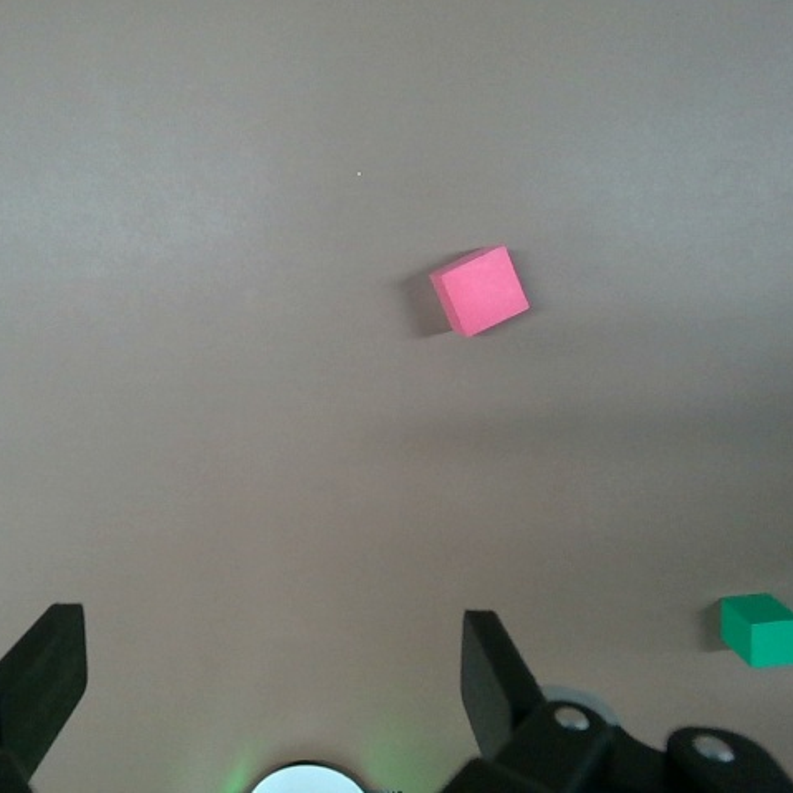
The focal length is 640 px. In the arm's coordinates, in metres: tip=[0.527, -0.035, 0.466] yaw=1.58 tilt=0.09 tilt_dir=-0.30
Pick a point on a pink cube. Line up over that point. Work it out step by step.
Pink cube: at (480, 292)
Spot straight below the gripper: (317, 381)
Offset right in the picture ≈ 0.143 m
Offset up in the picture ≈ 0.085 m
Picture right, in the arm's axes = (cos(yaw), sin(yaw)) = (cos(1.58), sin(1.58)) = (-0.009, 1.000)
Picture up, in the arm's axes = (-sin(yaw), cos(yaw)) = (-1.000, -0.009)
Move = offset right * picture right + offset up * picture up = 0.143 * (-0.009, 1.000) + 0.085 * (-1.000, -0.009) = (-0.086, 0.142) m
Goal = tip + move = (0.527, -0.035) + (-0.086, 0.142) = (0.441, 0.107) m
Length of the move = sqrt((-0.086)^2 + 0.142^2) = 0.166 m
Lined up already (within 0.02 m)? 0.166 >= 0.02, so no
